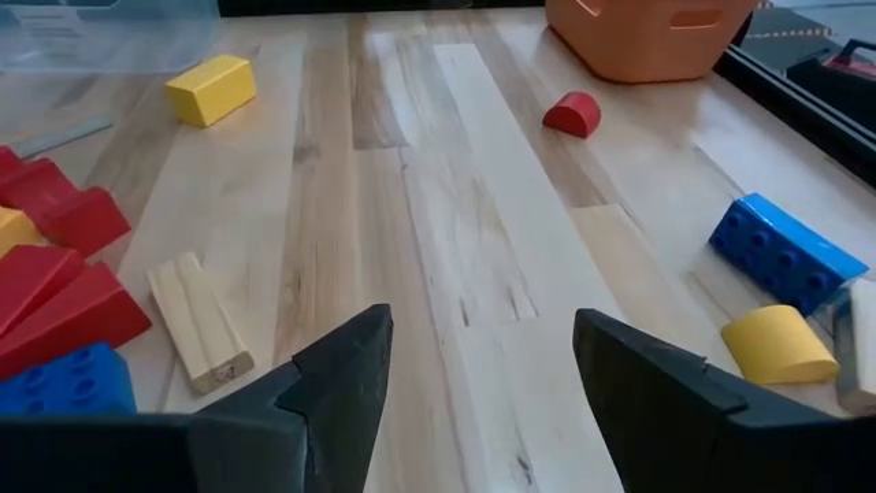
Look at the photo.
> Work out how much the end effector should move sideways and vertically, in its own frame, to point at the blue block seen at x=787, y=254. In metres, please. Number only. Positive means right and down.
(+0.164, +0.025)
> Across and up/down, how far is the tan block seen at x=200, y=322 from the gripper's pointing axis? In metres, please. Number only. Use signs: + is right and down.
(-0.124, +0.048)
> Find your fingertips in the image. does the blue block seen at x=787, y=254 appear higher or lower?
Higher
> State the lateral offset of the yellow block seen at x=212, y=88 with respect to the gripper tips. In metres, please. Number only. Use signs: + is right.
-0.186
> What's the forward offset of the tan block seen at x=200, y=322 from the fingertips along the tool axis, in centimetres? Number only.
8.4
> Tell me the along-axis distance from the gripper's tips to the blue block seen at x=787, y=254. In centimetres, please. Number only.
11.5
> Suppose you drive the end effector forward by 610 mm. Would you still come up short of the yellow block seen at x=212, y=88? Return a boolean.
False
